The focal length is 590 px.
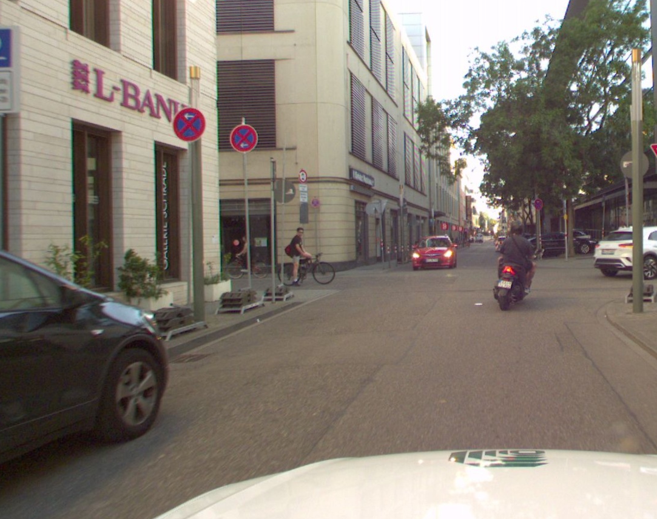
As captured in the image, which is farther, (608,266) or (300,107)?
(300,107)

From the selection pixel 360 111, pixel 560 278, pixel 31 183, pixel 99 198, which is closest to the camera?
pixel 31 183

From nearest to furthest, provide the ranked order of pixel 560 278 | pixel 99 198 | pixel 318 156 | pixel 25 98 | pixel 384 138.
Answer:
pixel 25 98 → pixel 99 198 → pixel 560 278 → pixel 318 156 → pixel 384 138

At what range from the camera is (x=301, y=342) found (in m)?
8.79

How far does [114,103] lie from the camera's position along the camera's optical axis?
1239 cm

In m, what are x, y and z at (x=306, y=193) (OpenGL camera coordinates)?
(-0.70, 2.83, -26.72)

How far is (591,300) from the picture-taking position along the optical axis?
11.4 m

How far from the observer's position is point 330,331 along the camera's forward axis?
990cm

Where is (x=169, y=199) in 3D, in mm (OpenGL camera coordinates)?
(-3396, 1389, -14988)

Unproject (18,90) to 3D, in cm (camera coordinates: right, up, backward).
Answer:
(-309, 178, -722)

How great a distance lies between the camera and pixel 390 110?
4026 cm

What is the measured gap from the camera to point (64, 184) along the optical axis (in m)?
11.2

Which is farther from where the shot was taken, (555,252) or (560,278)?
(555,252)

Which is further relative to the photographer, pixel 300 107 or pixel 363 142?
pixel 363 142

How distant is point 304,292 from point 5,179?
7966 millimetres

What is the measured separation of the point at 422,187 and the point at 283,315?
48.4 metres

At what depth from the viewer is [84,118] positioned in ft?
38.2

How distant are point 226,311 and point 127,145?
12.2 ft

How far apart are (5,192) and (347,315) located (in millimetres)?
5557

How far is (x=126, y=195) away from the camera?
504 inches

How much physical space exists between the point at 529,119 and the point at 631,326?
17.1m

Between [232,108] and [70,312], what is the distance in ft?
83.5

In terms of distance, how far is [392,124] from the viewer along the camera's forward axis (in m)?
41.6
